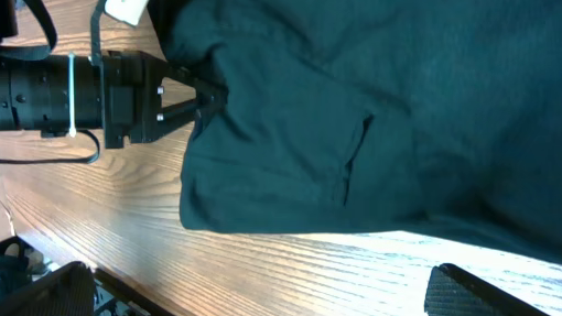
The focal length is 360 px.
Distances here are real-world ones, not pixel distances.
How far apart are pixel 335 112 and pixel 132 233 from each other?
35.5 cm

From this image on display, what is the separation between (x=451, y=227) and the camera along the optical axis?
0.763 feet

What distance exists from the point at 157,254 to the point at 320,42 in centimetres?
34.6

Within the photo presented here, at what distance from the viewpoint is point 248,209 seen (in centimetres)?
33.4

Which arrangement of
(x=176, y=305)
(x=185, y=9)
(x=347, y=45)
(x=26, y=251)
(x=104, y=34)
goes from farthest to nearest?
(x=26, y=251), (x=176, y=305), (x=104, y=34), (x=185, y=9), (x=347, y=45)

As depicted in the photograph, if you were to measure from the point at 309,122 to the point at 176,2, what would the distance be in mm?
170

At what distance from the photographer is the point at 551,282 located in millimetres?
216

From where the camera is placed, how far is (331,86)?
26.0 centimetres

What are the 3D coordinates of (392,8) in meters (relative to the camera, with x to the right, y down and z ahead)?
(0.071, -0.095, 0.228)

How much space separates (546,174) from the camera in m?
0.202

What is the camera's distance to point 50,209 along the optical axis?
64.2 cm

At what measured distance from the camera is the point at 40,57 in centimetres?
23.2

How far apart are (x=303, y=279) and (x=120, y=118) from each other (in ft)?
0.678

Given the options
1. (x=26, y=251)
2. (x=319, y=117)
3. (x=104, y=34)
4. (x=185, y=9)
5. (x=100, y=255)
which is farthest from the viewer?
(x=26, y=251)

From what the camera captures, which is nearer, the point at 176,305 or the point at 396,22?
the point at 396,22

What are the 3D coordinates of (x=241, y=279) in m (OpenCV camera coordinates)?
(-0.041, 0.126, 0.373)

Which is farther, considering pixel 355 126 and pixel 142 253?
pixel 142 253

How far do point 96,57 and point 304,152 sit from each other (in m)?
0.168

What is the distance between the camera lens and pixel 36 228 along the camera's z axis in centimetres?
71.0

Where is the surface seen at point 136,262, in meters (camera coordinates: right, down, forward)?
(-0.205, 0.148, 0.496)

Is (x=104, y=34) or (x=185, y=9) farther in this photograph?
(x=104, y=34)

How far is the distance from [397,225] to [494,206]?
0.203 ft

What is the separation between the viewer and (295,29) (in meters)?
0.268
